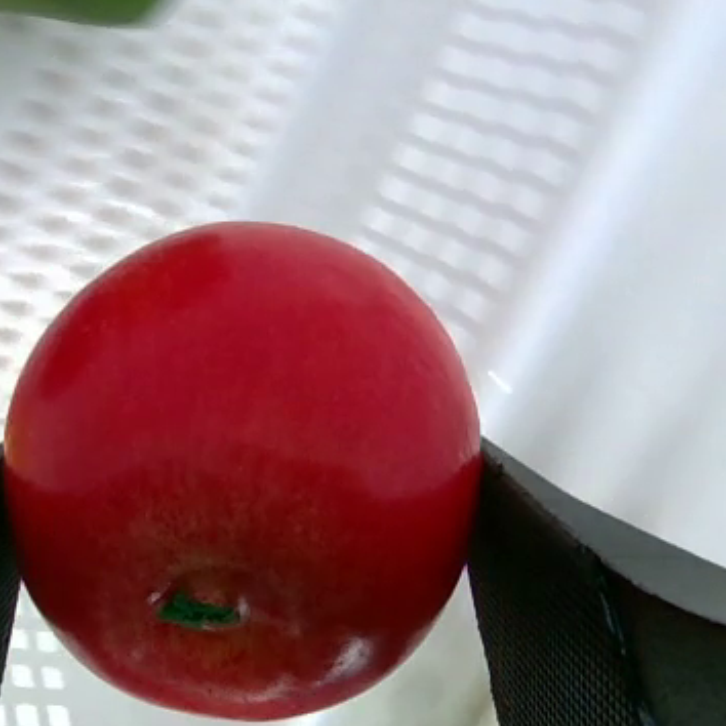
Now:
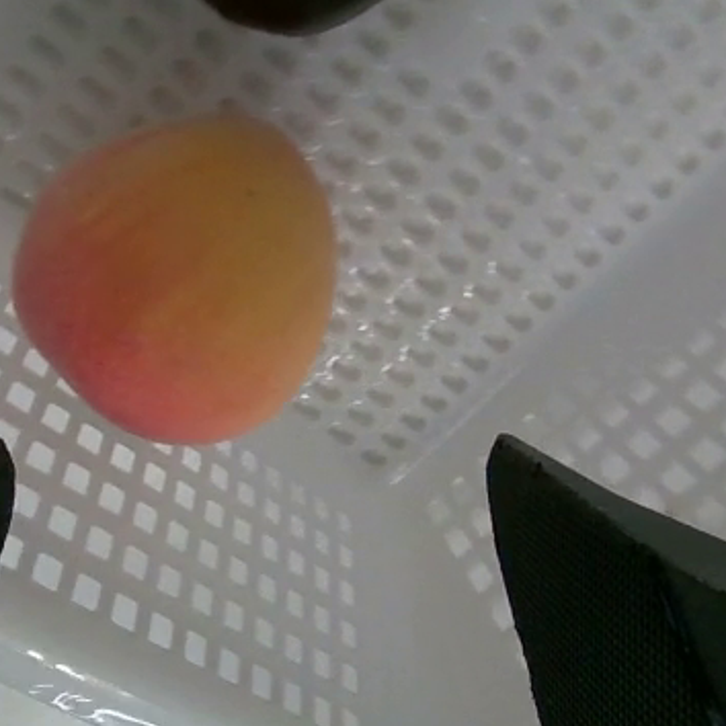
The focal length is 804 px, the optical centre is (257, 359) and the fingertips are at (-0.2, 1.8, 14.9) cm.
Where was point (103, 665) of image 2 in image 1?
out of view
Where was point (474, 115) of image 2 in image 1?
[8, 219]
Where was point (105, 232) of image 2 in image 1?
out of view
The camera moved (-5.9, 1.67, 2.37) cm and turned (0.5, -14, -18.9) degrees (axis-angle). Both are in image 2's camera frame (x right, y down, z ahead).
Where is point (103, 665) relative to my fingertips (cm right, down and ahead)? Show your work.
In image 1: out of view, so can't triangulate
Depth ≈ 17.5 cm
Right of the camera = (x - centre x) × depth / focal length = (103 - 257) × 17.5 / 804 = -3.4 cm
Down from the camera = (y - centre y) × depth / focal length = (665 - 359) × 17.5 / 804 = 6.7 cm
Offset = (right, down, depth) - fingertips = (-3.4, 6.7, 17.5) - (-0.2, 1.8, 14.9) = (-3.2, 4.9, 2.6) cm
Would closing now pinch that exact spot? no
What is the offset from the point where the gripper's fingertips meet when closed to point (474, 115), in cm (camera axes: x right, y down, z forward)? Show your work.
In image 1: (8, 219)
Lens distortion: small
Corrected for the turn = (8, 219) rotated by (-0.5, 14, 18.9) degrees = (263, 192)
Shift in x = 263 - 474 = -211 px
Pixels from centre = 263 - 257 = 6 px
Depth = (focal length × move right - pixels from centre × move ahead) / shift = (804 × (-5.9) - 6 × 2.37) / (-211) = (-4743.6 - 14.22) / (-211) = -4757.82 / (-211) = 22.5 cm
Right of the camera = (x - centre x) × depth / focal length = (474 - 257) × 22.5 / 804 = 6.1 cm
Down from the camera = (y - centre y) × depth / focal length = (115 - 359) × 22.5 / 804 = -6.8 cm
Offset = (right, down, depth) - fingertips = (6.1, -6.8, 22.5) - (-0.2, 1.8, 14.9) = (6.3, -8.6, 7.6) cm
Would closing now pinch that exact spot? no
